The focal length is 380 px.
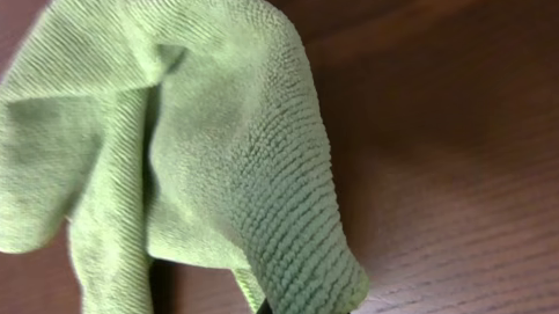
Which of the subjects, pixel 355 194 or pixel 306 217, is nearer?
pixel 306 217

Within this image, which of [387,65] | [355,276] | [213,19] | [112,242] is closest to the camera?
[355,276]

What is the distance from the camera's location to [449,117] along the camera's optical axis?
0.518 ft

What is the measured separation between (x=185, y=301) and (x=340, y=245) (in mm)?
151

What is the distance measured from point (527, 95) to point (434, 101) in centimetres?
3.6

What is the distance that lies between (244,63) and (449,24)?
0.091 meters

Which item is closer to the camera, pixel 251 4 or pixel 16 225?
pixel 251 4

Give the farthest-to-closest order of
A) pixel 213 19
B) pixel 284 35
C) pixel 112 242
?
pixel 112 242
pixel 213 19
pixel 284 35

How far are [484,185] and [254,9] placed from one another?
116 millimetres

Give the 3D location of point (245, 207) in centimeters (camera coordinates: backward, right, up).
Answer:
(-8.8, -0.8, -1.2)

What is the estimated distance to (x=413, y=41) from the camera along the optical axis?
0.165 meters

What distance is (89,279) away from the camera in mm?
199

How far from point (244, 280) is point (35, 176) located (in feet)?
0.356

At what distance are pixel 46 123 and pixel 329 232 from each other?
153 millimetres

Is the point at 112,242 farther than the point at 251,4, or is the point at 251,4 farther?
the point at 112,242

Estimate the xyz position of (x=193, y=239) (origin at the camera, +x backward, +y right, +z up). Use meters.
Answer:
(-0.177, -0.040, -0.038)

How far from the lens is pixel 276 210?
0.083 meters

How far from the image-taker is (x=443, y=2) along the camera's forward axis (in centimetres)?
16.1

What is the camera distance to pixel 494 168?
0.151 meters

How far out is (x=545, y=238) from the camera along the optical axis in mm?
143

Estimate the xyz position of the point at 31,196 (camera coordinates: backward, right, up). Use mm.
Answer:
(-182, -116, -19)

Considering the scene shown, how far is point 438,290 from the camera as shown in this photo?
0.514 ft

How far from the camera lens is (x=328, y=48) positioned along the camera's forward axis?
0.587 feet
